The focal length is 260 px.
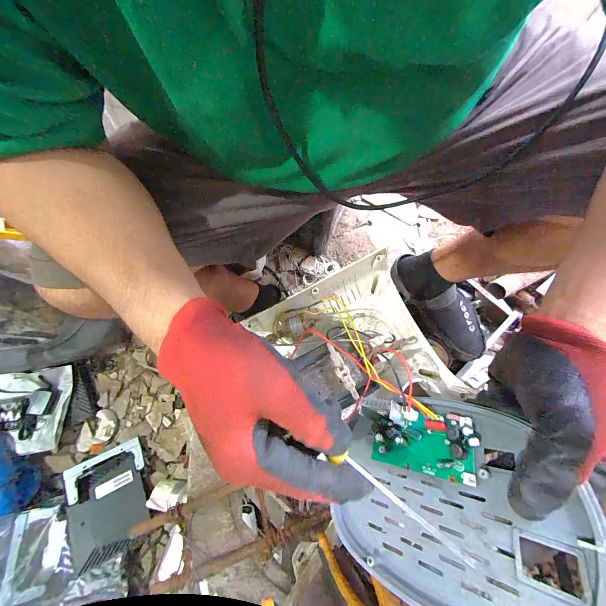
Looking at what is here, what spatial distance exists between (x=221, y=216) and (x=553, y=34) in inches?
15.41

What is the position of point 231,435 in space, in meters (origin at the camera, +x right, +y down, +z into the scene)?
(-0.042, 0.077, 0.154)

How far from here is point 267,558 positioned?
0.333m

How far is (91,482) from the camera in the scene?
0.624 m

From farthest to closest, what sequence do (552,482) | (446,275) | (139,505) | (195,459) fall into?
(139,505)
(446,275)
(195,459)
(552,482)

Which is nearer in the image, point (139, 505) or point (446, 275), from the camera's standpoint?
point (446, 275)

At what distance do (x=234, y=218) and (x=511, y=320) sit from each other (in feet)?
2.216

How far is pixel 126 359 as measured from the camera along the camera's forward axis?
2.422 ft

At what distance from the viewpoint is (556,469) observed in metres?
0.166

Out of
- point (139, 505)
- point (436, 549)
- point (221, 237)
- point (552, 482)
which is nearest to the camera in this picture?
point (552, 482)

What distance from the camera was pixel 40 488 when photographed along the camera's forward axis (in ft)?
2.091

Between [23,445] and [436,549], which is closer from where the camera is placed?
[436,549]

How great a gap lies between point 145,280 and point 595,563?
326 mm

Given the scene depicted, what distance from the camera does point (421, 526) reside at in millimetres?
217

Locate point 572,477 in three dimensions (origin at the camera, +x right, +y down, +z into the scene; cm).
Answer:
(16.6, 10.7, 16.2)

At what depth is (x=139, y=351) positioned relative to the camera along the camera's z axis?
744 millimetres

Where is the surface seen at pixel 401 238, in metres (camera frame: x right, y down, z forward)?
(0.294, -0.192, 0.788)

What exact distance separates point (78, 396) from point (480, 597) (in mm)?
875

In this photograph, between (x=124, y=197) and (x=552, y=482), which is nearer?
(x=552, y=482)

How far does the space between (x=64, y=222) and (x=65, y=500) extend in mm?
745

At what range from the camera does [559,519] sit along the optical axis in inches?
6.75

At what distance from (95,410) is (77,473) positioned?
14.6cm

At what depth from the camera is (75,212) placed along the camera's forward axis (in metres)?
0.199
